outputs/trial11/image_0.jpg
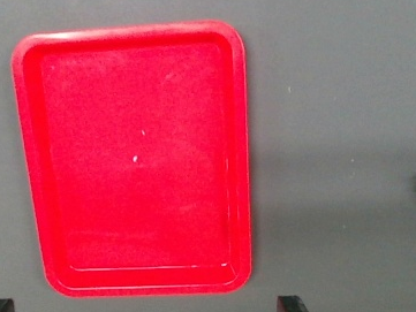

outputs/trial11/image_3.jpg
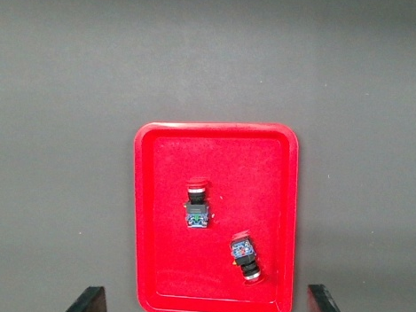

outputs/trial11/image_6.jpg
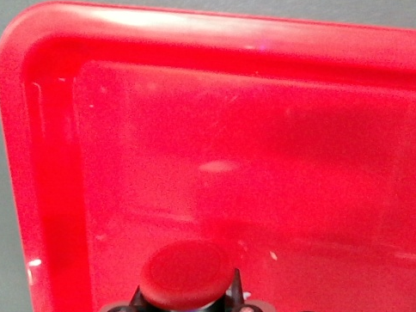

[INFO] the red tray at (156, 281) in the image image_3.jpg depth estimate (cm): 61.2
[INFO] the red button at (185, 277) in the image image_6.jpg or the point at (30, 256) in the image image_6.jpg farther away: point at (30, 256) in the image image_6.jpg
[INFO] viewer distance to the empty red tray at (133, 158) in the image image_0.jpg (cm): 55.0
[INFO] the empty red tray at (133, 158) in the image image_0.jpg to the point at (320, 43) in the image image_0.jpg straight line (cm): 26.0
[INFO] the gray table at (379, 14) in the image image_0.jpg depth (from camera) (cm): 51.2
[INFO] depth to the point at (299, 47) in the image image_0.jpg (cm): 52.0
